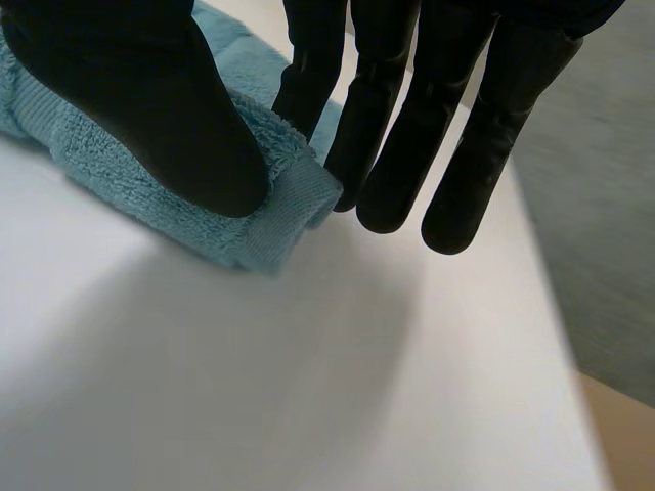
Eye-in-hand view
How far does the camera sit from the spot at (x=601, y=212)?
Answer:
Roughly 60.8 cm.
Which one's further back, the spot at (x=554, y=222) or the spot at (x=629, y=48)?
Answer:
The spot at (x=554, y=222).
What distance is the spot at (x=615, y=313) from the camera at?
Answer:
Roughly 68.2 cm.
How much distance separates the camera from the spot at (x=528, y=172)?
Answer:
Roughly 61.1 cm.
